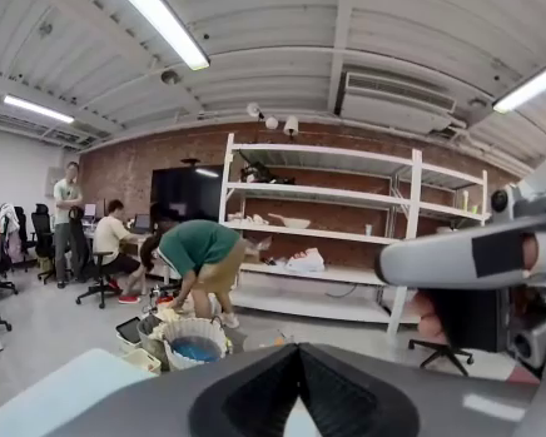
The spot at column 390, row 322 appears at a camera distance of 1.6 m.
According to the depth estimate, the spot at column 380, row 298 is 2.1 m from the camera.
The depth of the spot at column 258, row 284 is 2.5 m.
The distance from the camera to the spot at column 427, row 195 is 2.1 m.
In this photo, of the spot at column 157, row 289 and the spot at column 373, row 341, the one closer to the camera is the spot at column 373, row 341.
